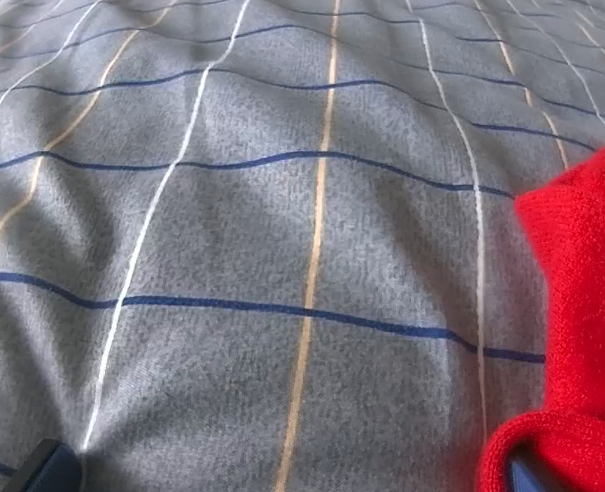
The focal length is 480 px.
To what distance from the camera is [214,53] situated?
0.199 meters

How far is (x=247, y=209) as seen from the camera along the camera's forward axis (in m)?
0.133

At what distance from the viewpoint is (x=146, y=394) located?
0.093m

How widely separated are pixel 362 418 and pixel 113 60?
18.9 cm

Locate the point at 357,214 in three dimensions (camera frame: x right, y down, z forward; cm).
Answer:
(1.5, -0.9, 13.0)

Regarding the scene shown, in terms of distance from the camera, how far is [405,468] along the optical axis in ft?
0.281

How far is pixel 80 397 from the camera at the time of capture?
91 millimetres

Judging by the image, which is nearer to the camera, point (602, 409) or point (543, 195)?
point (602, 409)

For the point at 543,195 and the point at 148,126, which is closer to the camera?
the point at 543,195

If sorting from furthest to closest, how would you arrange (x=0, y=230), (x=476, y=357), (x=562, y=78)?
(x=562, y=78), (x=0, y=230), (x=476, y=357)

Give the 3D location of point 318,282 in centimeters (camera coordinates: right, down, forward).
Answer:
(0.4, 0.9, 11.6)

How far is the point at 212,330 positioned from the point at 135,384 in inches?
0.83

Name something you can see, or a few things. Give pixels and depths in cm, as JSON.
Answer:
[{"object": "checked bedspread", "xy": [210, 261], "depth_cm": 12.0}]

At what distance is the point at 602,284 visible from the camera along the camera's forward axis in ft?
0.339

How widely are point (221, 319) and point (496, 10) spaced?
31.8cm

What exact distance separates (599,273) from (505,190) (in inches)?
1.85

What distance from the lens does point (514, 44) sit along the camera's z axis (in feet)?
0.838

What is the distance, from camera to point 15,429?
0.277 ft
